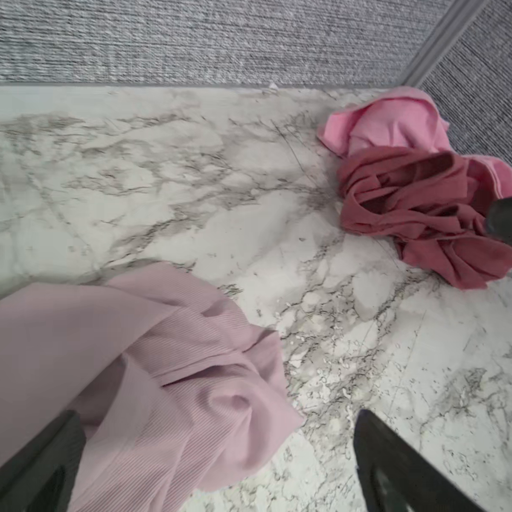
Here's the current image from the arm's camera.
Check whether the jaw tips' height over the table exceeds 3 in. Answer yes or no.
yes
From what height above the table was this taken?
10.3 in
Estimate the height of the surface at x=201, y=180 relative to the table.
0.0 in
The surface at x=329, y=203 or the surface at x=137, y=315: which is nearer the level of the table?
the surface at x=329, y=203
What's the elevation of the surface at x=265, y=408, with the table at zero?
1.4 in
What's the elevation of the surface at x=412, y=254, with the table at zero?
0.6 in
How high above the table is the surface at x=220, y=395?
1.6 in
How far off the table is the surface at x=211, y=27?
2.2 in
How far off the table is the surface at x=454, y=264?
1.2 in
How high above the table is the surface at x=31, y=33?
1.3 in
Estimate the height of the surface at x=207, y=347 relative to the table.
1.7 in
